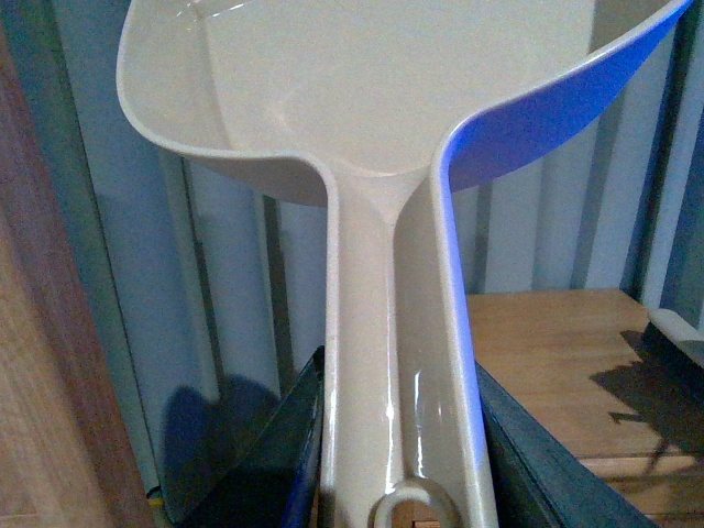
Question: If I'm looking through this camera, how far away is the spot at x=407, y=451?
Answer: 85 millimeters from the camera.

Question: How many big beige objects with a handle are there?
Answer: There is one big beige object with a handle.

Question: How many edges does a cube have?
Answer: Twelve

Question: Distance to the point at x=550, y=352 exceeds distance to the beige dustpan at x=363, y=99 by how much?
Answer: by 450 millimeters

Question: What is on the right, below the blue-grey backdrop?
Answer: A brown wooden surface

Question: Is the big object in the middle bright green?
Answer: No, it's beige or off-white

